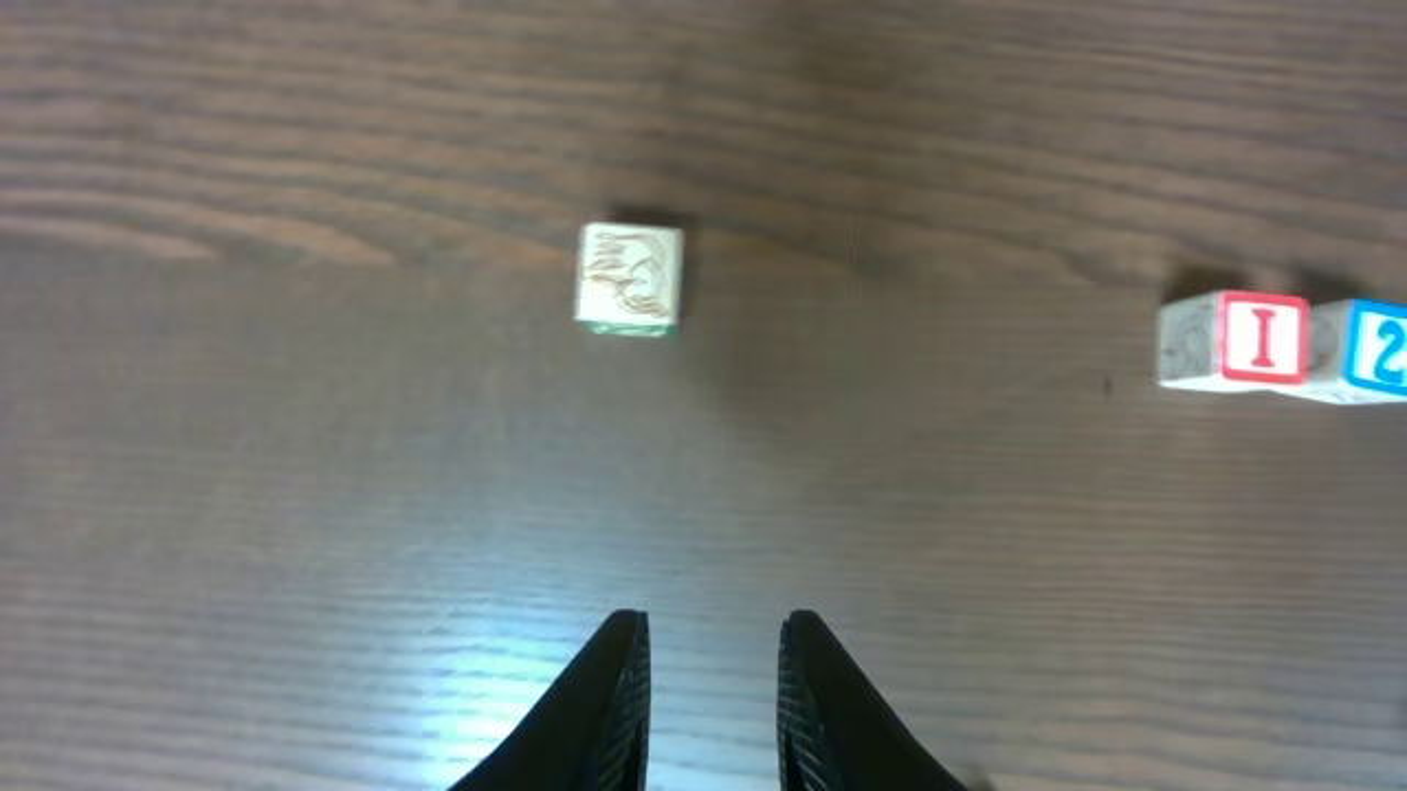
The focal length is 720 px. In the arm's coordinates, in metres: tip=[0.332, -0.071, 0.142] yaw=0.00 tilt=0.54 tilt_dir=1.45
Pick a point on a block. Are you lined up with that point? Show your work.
Block: pixel (1234, 332)
Going straight down, the gripper lands at: (675, 530)
Offset right in the picture ≈ 0.180 m
Offset up in the picture ≈ 0.067 m
Picture right, in the arm's axes = (cos(yaw), sin(yaw)) = (cos(0.00), sin(0.00)) = (1.000, 0.000)
Picture up, in the arm's axes = (-sin(yaw), cos(yaw)) = (0.000, 1.000)
Move = offset right × picture right + offset up × picture up = 0.180 × (1.000, 0.000) + 0.067 × (0.000, 1.000) = (0.180, 0.067) m
Target = tip + move = (0.332, -0.071) + (0.180, 0.067) = (0.512, -0.004) m
Distance to move = √(0.180² + 0.067²) = 0.192 m
Lined up (within 0.02 m)? 0.192 ≥ 0.02, so no
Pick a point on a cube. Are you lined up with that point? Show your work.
Cube: pixel (1355, 326)
Going straight down, the gripper lands at: (675, 530)
Offset right in the picture ≈ 0.219 m
Offset up in the picture ≈ 0.069 m
Picture right, in the arm's axes = (cos(yaw), sin(yaw)) = (cos(0.00), sin(0.00)) = (1.000, 0.000)
Picture up, in the arm's axes = (-sin(yaw), cos(yaw)) = (0.000, 1.000)
Move = offset right × picture right + offset up × picture up = 0.219 × (1.000, 0.000) + 0.069 × (0.000, 1.000) = (0.219, 0.069) m
Target = tip + move = (0.332, -0.071) + (0.219, 0.069) = (0.551, -0.002) m
Distance to move = √(0.219² + 0.069²) = 0.230 m
Lined up (within 0.02 m)? 0.230 ≥ 0.02, so no
